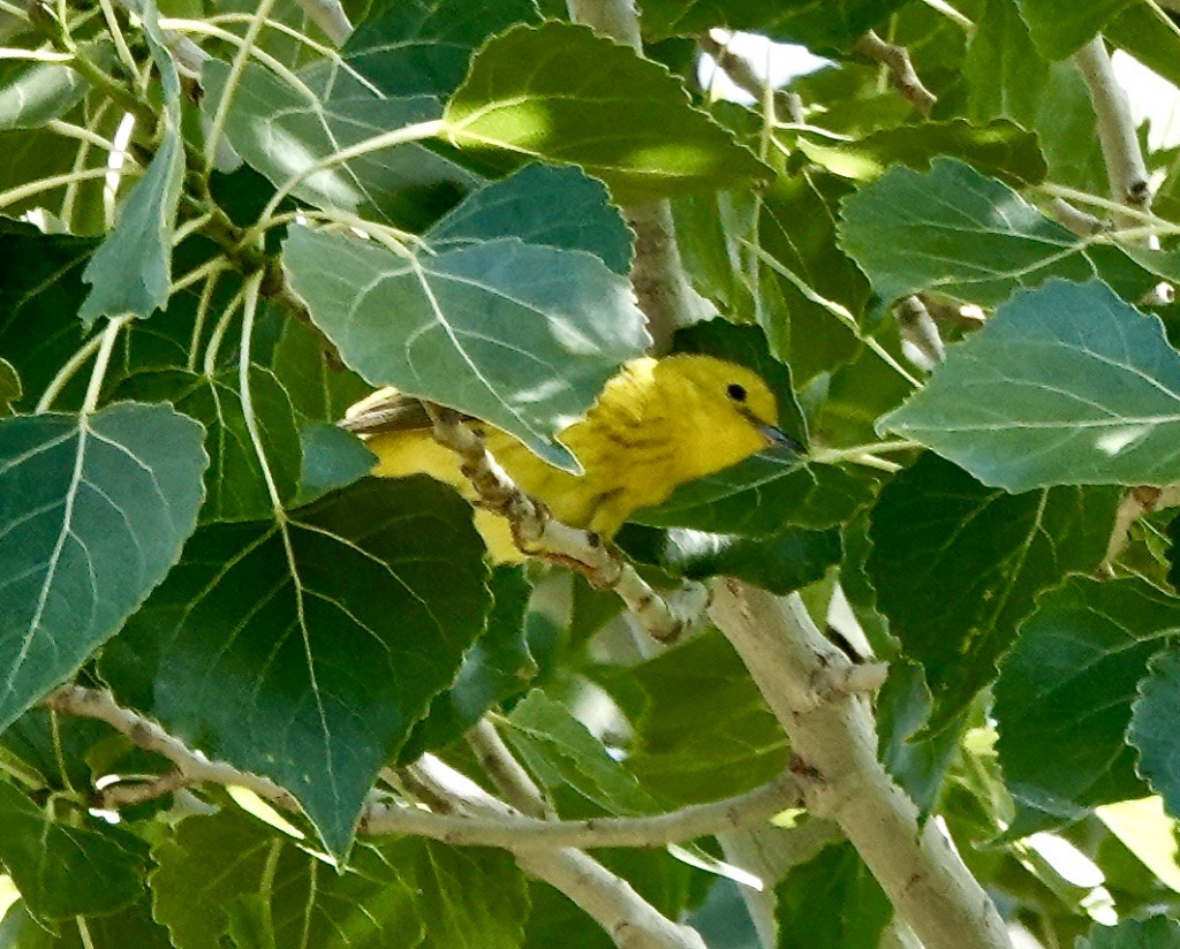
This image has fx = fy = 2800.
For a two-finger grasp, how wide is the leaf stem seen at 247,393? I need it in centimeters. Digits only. 0.2
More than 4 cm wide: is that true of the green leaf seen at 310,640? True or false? True.
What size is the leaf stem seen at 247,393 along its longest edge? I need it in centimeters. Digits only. 4.8
